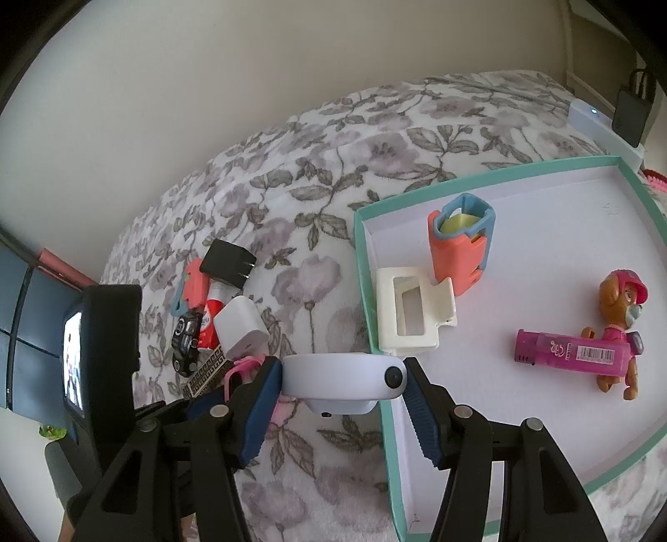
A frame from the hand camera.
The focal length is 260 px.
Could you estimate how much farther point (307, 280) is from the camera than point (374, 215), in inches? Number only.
1.1

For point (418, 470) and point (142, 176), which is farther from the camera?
point (142, 176)

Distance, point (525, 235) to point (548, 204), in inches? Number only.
1.7

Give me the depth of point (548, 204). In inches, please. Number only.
5.7

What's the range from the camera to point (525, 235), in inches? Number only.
5.8

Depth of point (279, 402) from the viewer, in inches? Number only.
7.2

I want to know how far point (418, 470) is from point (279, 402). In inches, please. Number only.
4.4

